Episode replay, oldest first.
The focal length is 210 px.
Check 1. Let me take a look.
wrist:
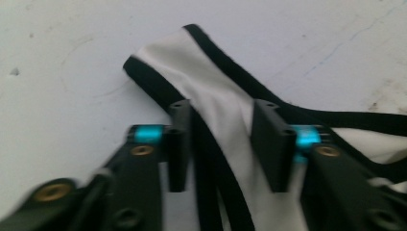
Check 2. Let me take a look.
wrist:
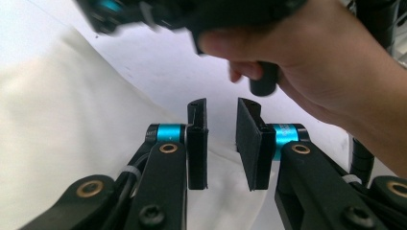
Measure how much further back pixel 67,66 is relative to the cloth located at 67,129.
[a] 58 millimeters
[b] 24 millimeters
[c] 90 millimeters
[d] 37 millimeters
[d]
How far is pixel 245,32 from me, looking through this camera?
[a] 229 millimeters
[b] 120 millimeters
[b]
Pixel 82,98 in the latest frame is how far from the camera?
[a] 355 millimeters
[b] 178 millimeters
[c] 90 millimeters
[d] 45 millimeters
[b]
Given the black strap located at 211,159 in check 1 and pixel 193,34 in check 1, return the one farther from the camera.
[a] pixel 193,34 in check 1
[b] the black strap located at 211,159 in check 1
[a]
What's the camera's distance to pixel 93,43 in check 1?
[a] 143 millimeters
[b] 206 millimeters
[a]
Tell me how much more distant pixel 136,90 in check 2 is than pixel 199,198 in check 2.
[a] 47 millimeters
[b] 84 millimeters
[a]
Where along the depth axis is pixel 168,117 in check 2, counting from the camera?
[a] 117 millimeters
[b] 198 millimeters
[b]
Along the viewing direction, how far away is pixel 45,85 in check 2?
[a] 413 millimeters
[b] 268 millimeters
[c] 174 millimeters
[c]
